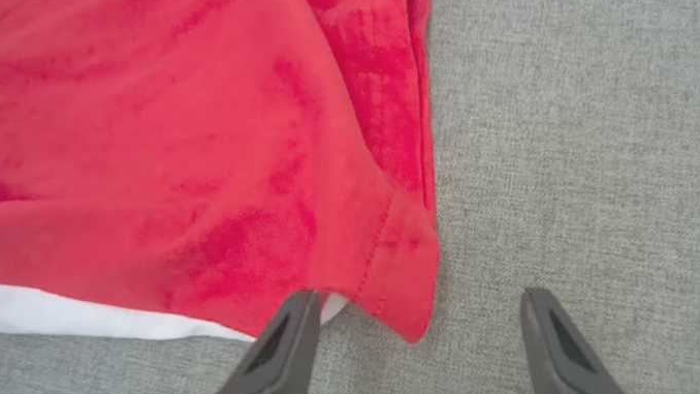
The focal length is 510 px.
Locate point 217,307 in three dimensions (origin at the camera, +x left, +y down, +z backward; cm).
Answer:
(3.7, 3.2, -14.9)

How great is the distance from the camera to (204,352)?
0.151 m

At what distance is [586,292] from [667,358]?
0.026 meters

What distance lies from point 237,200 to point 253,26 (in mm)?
64

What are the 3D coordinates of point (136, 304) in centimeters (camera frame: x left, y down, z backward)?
(6.1, 3.2, -15.6)

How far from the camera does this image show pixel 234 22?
0.188 m

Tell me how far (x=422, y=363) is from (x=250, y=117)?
0.307 feet

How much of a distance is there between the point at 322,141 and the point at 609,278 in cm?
8.7

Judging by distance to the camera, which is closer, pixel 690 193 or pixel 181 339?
pixel 690 193

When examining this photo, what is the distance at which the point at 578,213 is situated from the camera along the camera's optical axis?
136mm

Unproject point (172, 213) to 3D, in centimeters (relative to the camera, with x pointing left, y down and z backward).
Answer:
(5.2, 0.5, -16.0)

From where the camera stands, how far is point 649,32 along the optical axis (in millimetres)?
157

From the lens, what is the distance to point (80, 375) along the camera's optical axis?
0.161 m

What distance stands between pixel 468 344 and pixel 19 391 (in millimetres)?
139

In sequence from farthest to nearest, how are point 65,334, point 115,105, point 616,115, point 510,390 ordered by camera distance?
point 115,105 > point 65,334 > point 616,115 > point 510,390

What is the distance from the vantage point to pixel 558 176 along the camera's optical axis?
5.61 inches

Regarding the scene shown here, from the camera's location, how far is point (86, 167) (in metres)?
0.181

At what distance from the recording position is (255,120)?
169 millimetres

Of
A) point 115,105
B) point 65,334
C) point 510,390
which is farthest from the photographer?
point 115,105

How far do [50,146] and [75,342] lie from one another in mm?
68

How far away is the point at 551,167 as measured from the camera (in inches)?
5.68

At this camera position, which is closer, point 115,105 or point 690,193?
point 690,193
